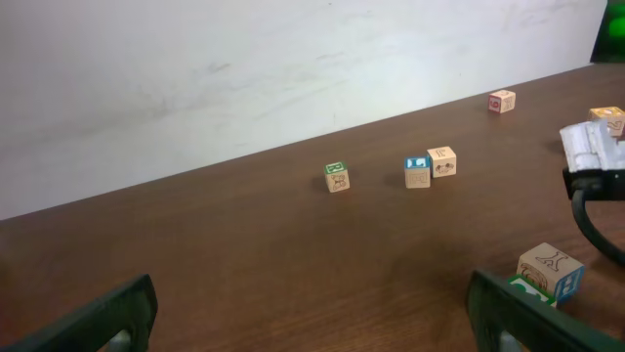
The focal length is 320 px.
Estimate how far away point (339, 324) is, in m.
0.272
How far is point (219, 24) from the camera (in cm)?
51.4
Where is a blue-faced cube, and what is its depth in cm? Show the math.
Location: (415, 164)
Edge pixels: (417, 156), (417, 187)
Size in pixels = 187 − 156 = 31 px
Physical size ≈ 4.0 cm
Distance from the camera = focal length × physical size ÷ size in pixels = 320 × 4.0 ÷ 31 = 41.3 cm
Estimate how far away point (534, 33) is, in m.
0.621
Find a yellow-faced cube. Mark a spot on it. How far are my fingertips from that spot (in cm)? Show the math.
Where the fingertips would meet: at (310, 289), depth ≈ 9.5 cm
Yellow-faced cube: at (441, 154), depth ≈ 42.0 cm
Forward = object depth − fingertip depth = 42.0 − 9.5 = 32.5 cm
Right of the fingertips ≈ 17.1 cm
Down from the fingertips ≈ -6.3 cm
Total distance = √(forward² + right² + down²) = √(32.5² + 17.1² + (-6.3)²) = 37.3 cm
